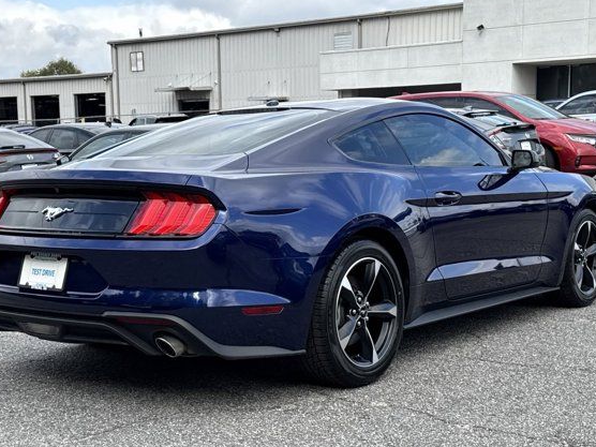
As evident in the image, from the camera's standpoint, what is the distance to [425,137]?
5.20m

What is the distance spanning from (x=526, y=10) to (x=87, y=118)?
85.4 feet

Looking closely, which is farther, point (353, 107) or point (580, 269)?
point (580, 269)

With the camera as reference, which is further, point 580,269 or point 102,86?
point 102,86

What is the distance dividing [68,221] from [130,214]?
34 centimetres

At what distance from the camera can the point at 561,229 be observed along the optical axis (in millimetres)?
5994

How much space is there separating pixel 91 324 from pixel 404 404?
146cm

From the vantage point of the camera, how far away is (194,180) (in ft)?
12.9

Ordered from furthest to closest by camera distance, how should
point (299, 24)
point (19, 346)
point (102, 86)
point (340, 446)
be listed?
point (102, 86), point (299, 24), point (19, 346), point (340, 446)

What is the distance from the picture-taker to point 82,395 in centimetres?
437

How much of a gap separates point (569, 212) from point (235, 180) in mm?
2929

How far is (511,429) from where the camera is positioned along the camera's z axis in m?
3.81

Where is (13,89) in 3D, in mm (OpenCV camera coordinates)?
(-20333, -9574, 64760)

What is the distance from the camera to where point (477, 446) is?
3.61m

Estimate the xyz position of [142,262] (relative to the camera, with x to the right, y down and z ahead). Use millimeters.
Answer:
(-667, 165, 3879)

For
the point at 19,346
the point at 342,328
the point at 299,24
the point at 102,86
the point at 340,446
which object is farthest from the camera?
the point at 102,86

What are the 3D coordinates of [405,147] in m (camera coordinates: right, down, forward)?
(0.59, -0.42, 5.01)

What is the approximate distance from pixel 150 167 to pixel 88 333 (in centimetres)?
80

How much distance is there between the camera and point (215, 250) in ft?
12.7

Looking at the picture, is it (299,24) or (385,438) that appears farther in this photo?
(299,24)

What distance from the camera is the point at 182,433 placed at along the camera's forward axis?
12.4 ft

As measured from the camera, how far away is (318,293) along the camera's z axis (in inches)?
165

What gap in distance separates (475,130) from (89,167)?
252cm
